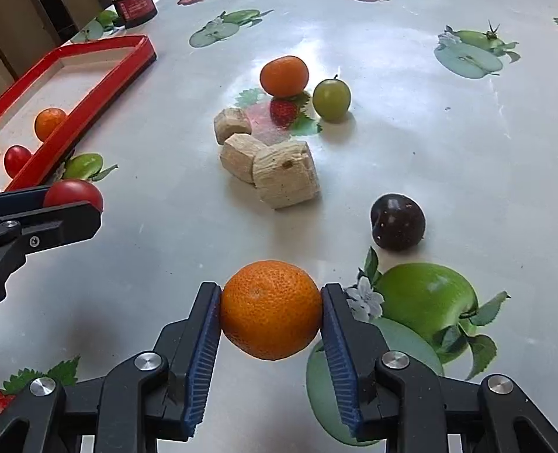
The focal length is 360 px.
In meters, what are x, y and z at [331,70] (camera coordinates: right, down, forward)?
(0.042, -0.123, 0.265)

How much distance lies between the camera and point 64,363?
16.7 centimetres

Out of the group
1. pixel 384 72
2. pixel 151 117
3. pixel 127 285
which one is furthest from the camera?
pixel 151 117

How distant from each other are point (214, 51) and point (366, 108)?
183 millimetres

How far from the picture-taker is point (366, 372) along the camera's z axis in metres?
0.07

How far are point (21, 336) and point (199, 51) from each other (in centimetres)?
30.9

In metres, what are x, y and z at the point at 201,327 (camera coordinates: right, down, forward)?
(-0.020, 0.027, 0.091)

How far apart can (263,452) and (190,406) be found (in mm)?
82

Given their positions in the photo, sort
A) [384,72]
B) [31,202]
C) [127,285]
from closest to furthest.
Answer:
[31,202] < [127,285] < [384,72]

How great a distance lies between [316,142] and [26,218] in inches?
6.75

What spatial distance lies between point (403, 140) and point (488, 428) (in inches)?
7.20

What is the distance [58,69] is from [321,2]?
37.0 centimetres

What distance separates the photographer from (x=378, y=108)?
22.9cm

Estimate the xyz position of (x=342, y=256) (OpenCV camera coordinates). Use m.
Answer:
(0.031, 0.015, 0.175)

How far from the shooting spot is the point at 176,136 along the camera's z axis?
25.6 centimetres

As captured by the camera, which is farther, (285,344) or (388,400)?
(285,344)

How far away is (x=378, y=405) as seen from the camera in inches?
2.72

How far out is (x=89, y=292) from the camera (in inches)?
7.55

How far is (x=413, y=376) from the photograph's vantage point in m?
0.07

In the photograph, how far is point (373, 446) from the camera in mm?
123

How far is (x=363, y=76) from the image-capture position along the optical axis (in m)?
0.25

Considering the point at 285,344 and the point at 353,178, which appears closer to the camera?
the point at 285,344

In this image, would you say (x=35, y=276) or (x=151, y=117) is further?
(x=151, y=117)
